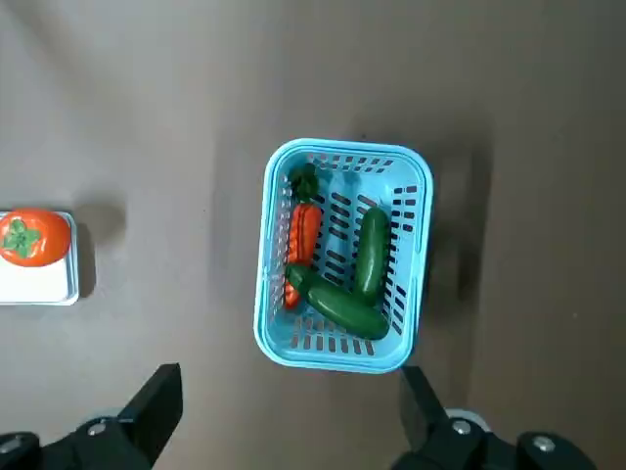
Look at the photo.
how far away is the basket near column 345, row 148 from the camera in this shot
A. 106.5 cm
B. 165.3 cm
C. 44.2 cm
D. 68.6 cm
C
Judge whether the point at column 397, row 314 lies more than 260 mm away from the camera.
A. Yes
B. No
A
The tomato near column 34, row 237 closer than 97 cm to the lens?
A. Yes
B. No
A
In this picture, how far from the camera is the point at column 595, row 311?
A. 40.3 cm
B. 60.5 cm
B
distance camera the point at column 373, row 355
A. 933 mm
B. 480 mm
B
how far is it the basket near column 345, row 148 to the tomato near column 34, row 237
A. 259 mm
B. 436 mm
B
